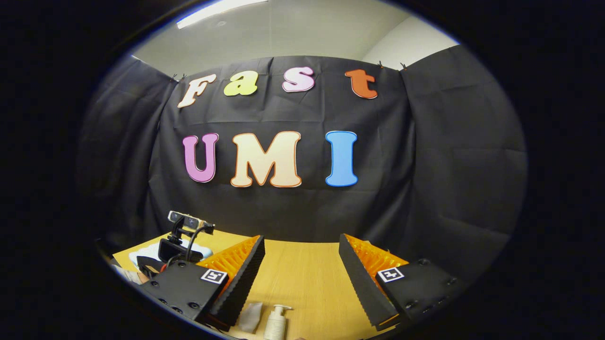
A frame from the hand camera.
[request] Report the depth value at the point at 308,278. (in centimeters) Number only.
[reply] 46.0
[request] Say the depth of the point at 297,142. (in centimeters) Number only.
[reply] 79.4
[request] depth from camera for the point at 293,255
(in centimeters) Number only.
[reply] 63.2
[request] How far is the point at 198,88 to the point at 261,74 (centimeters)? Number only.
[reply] 54.1
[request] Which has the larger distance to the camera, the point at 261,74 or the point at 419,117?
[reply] point at 261,74
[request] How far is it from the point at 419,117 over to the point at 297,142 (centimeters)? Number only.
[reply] 79.5
